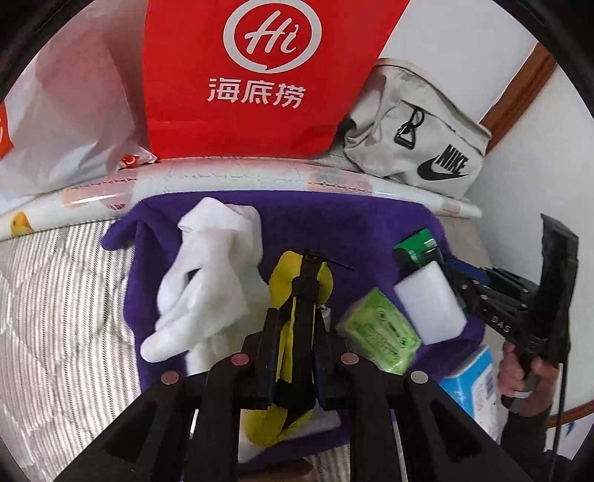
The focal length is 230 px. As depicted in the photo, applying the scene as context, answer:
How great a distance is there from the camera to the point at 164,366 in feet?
0.387

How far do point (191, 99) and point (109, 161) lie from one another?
0.102m

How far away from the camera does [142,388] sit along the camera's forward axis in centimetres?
9.9

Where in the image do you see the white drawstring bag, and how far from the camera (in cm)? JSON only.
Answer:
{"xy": [208, 274], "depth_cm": 11.2}

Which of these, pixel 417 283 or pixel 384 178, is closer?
pixel 417 283

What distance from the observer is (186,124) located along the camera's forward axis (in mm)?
190

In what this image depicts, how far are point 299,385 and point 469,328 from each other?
0.829 ft

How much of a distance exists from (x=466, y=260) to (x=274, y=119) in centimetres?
39.5

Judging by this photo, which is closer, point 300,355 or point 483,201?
point 300,355

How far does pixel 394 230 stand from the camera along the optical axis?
26.3 centimetres

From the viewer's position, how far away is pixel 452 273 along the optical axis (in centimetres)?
20.4

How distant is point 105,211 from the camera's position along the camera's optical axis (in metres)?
0.148

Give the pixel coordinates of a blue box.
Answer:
[479,386]

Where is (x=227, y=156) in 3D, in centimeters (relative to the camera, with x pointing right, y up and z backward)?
(-7.8, 11.9, -24.1)

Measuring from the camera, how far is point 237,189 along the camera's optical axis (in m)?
0.186

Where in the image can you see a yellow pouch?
(284, 274)

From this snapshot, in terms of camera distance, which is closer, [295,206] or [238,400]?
[238,400]

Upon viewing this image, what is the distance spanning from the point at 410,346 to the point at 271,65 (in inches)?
11.21

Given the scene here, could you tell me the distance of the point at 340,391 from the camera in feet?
0.218

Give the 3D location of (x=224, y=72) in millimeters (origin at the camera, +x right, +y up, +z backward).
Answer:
(-63, 168, -149)
